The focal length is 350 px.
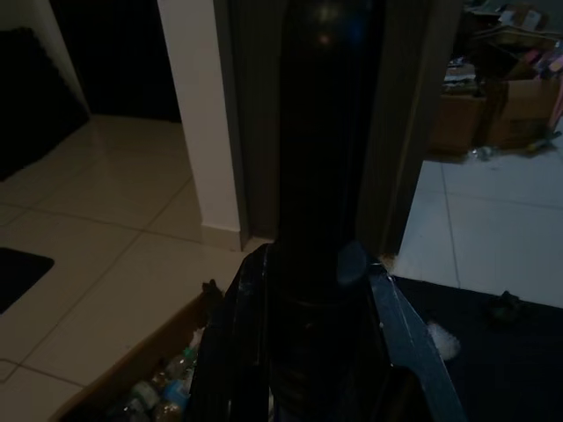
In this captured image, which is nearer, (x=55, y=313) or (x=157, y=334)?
(x=157, y=334)

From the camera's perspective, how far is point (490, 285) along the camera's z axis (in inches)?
40.15

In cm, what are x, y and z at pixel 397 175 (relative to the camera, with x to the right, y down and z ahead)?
(30.1, -10.4, 93.3)

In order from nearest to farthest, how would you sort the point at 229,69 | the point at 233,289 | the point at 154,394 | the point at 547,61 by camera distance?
the point at 233,289
the point at 154,394
the point at 229,69
the point at 547,61

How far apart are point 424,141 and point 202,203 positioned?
0.663 meters

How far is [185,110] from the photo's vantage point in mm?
918

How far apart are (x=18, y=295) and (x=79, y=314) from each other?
224mm

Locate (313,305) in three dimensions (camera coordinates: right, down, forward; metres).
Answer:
(0.006, 0.019, 0.071)

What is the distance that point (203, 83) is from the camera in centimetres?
86.5

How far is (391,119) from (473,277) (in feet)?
1.825

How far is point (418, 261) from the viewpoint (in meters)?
1.095

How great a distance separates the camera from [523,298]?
986 millimetres

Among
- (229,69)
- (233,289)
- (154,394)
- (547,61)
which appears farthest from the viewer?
(547,61)

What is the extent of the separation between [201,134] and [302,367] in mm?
929

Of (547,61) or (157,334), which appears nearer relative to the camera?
(157,334)

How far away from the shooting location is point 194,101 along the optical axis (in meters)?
0.896

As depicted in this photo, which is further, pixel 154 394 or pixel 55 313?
pixel 55 313

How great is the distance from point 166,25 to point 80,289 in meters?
0.787

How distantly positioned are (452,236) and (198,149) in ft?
2.881

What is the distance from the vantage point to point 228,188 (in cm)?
102.8

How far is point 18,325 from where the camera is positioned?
3.099 ft

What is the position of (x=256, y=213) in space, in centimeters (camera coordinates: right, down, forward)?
(-9.3, -0.2, 114.7)

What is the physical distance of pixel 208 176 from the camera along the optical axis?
1.021 meters
